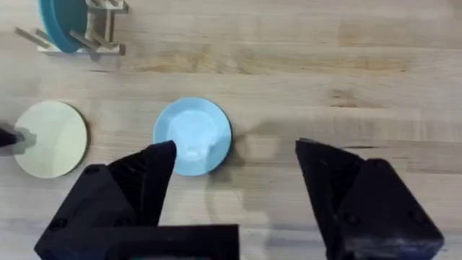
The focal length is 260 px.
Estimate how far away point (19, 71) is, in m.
0.412
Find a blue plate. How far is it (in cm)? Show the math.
Location: (193, 136)
Endpoints: (170, 103), (218, 166)
Apparent size = √((218 - 170)² + (166 - 103)²) = 79 px
Physical size ≈ 11.6 cm
Distance from the camera = focal length · physical size / apparent size = 260 · 11.6 / 79 = 38.2 cm
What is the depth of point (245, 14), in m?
0.403
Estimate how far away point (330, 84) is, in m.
0.389
